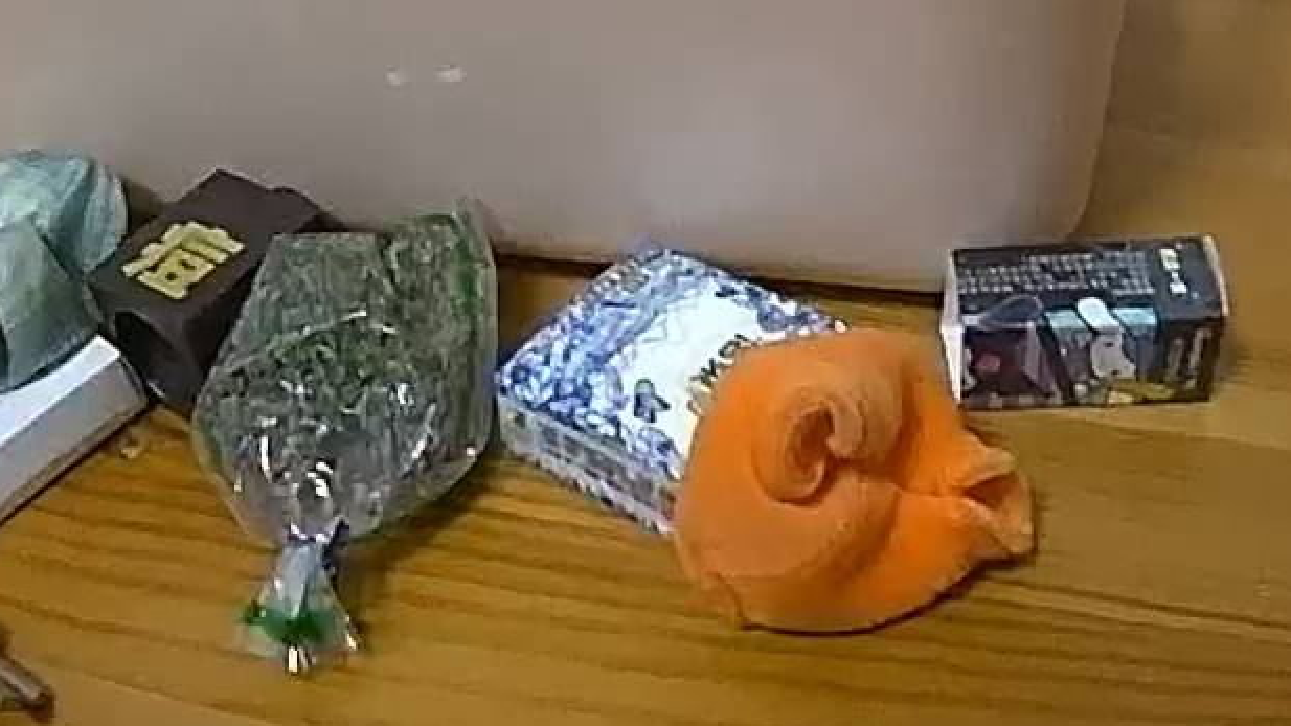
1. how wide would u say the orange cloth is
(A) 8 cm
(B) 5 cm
B
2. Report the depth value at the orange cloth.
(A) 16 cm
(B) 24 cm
B
